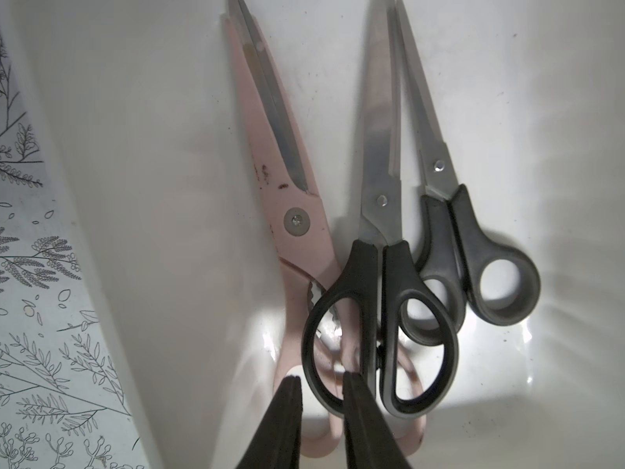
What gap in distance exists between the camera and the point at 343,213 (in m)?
0.121

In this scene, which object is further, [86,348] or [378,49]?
[86,348]

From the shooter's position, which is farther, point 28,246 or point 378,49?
point 28,246

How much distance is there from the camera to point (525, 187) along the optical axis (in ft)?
0.372

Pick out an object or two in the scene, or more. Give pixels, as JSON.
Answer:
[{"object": "white storage box", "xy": [134, 203]}]

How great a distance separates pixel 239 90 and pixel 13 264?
149mm

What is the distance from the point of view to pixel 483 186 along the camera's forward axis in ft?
0.378

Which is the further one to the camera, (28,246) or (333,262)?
(28,246)

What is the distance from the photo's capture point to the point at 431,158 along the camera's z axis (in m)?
0.112

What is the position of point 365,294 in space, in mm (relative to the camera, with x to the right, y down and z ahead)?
(23, 24, 111)

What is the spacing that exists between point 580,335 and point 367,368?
9.1 cm

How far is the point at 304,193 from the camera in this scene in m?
0.114

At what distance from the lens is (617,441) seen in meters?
0.098

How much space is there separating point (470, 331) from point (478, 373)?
23mm

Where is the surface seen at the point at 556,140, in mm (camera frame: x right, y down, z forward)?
(97, -35, 103)

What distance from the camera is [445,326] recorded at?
0.367 ft

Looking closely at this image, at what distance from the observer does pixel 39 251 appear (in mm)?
140

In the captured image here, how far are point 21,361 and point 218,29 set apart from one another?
0.198m
